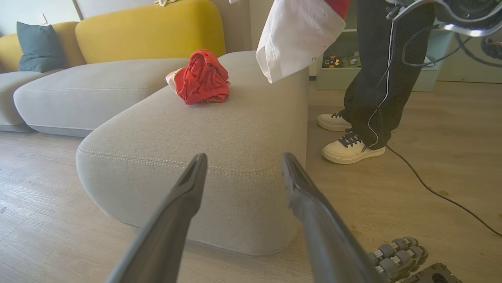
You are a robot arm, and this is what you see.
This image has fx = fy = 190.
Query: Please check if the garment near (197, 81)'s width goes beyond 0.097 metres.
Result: Yes.
